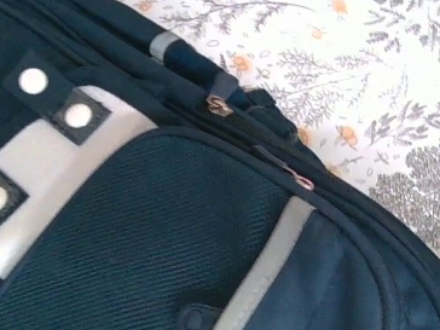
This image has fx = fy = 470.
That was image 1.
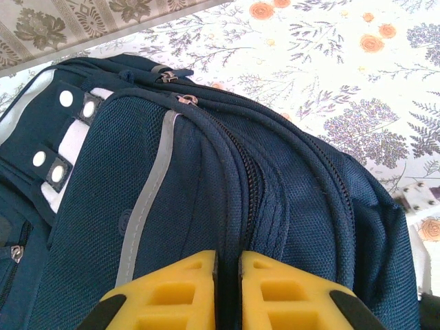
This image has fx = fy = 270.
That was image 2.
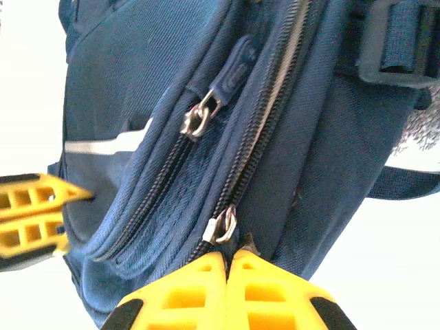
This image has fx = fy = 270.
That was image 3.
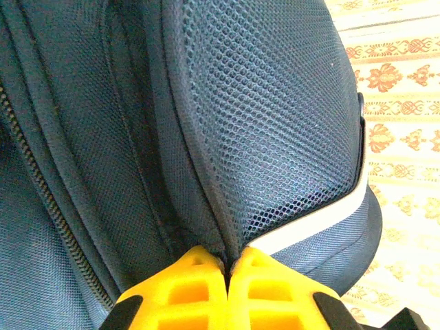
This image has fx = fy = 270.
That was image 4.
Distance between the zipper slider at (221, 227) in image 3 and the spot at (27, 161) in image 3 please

52.9cm

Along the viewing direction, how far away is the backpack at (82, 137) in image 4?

9.3cm

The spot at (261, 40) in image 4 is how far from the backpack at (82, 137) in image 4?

6.8cm

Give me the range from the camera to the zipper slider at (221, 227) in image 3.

9.2cm

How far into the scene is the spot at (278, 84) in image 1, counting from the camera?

39.8cm

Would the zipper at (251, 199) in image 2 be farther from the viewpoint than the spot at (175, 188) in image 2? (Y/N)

N

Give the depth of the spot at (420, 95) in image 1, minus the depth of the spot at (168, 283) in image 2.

34.1cm

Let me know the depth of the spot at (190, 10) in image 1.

41.4cm

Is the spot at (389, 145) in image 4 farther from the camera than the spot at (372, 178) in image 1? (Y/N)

Y

